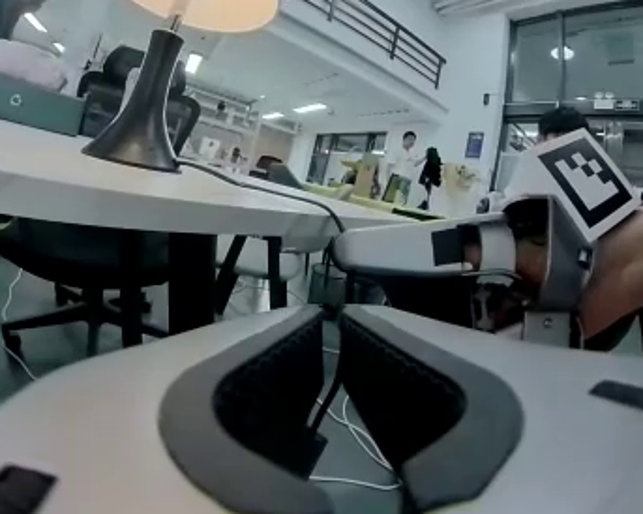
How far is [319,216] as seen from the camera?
187mm

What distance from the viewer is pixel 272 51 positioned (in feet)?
10.057

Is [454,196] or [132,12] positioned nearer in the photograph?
[132,12]

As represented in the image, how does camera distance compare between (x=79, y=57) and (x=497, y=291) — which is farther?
(x=79, y=57)

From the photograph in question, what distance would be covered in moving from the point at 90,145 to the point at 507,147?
16.576 feet

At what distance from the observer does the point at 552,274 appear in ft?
0.392

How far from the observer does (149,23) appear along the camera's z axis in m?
2.451

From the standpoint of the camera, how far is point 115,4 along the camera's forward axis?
1.995 metres

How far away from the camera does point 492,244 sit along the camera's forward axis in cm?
14.5

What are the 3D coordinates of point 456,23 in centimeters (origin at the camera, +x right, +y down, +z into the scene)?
(258.9, -421.5, 376.6)

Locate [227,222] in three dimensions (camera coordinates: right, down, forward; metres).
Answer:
(-0.047, -0.016, 0.141)

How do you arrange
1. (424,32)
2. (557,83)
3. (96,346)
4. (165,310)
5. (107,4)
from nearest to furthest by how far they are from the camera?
(96,346) → (165,310) → (107,4) → (557,83) → (424,32)

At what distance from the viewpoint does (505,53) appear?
10.857 ft

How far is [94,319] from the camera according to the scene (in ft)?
2.790

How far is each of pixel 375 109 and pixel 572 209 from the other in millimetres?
5393

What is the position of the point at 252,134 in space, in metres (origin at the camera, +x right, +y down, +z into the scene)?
(-0.821, -1.375, 3.000)

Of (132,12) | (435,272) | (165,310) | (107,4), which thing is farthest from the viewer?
(132,12)

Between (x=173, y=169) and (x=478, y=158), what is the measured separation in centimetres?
476.6

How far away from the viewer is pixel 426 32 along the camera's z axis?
12.477 ft

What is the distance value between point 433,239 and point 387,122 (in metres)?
5.710

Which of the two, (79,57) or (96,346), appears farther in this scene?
(79,57)

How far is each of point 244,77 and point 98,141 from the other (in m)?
4.986

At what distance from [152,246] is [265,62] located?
12.812 feet
